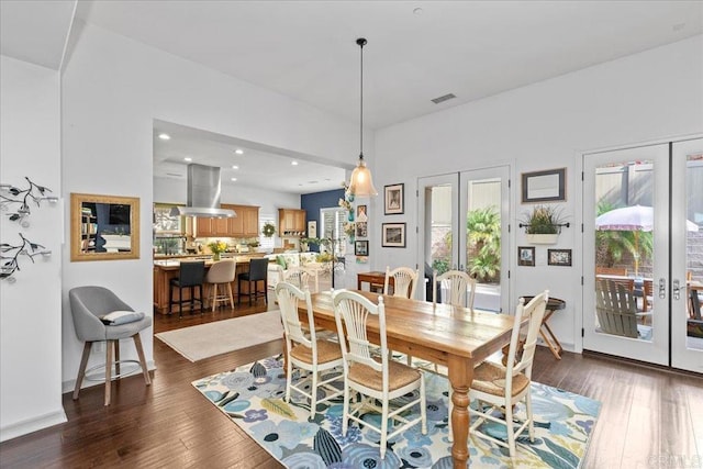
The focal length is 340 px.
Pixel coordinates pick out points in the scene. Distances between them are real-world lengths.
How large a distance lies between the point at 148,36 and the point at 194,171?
497 centimetres

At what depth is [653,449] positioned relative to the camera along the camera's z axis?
7.23 feet

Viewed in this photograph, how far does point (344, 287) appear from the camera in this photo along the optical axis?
6777 mm

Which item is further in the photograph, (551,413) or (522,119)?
(522,119)

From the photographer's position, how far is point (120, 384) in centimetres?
317

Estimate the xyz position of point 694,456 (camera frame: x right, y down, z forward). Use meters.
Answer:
(2.18, 1.41, 2.13)

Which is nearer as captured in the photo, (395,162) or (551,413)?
(551,413)

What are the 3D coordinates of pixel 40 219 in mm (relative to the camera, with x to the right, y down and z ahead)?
(-2310, -114, 2496)

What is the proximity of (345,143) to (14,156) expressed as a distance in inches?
159

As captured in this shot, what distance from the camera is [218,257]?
7.39 metres

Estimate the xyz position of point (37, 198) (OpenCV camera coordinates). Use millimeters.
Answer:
(-2304, -266, 2473)

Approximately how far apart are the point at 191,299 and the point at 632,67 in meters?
7.38

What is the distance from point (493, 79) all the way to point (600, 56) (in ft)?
3.55

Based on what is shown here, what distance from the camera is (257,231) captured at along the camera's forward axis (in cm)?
1121

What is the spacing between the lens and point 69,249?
3.04m

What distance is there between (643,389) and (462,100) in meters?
3.91

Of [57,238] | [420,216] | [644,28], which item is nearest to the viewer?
[57,238]

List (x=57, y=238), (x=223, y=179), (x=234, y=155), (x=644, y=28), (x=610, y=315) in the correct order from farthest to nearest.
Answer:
(x=223, y=179) → (x=234, y=155) → (x=610, y=315) → (x=644, y=28) → (x=57, y=238)

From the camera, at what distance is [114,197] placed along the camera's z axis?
3277 mm

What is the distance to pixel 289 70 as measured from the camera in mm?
3996

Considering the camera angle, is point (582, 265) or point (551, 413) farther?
point (582, 265)

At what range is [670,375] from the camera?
11.0 ft

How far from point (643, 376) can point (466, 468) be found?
260 cm
